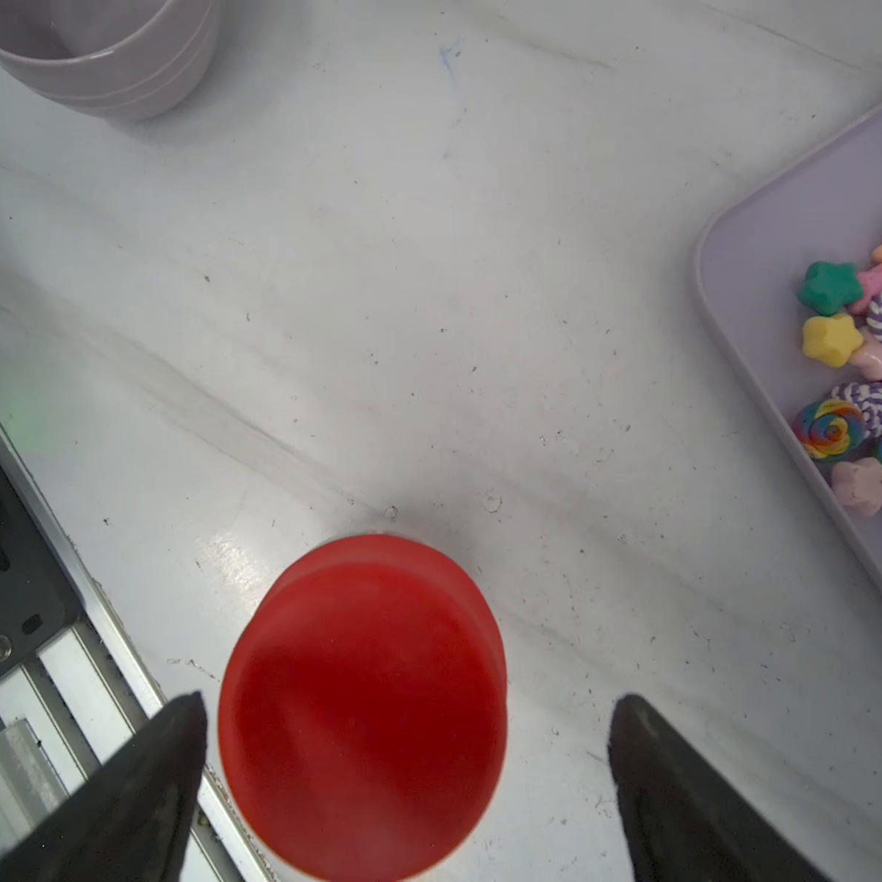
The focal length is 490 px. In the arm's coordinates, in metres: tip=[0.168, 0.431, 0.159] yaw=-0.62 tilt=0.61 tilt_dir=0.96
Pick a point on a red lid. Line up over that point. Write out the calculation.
Red lid: pixel (361, 711)
Where the gripper would land: (409, 702)
Error right in the picture ≈ -0.011 m
Error up in the picture ≈ -0.002 m
Picture right, in the arm's axes = (cos(yaw), sin(yaw)) = (cos(-0.62), sin(-0.62)) = (0.814, -0.581)
Picture up, in the arm's axes = (-sin(yaw), cos(yaw)) = (0.581, 0.814)
Move = error right · picture right + error up · picture up = -0.011 · (0.814, -0.581) + (-0.002) · (0.581, 0.814) = (-0.010, 0.005) m
Target = tip + move = (0.168, 0.431) + (-0.010, 0.005) = (0.158, 0.436) m
Distance to move = √((-0.010)² + 0.005²) = 0.011 m
Already lined up (within 0.02 m)? 0.011 < 0.02, so yes
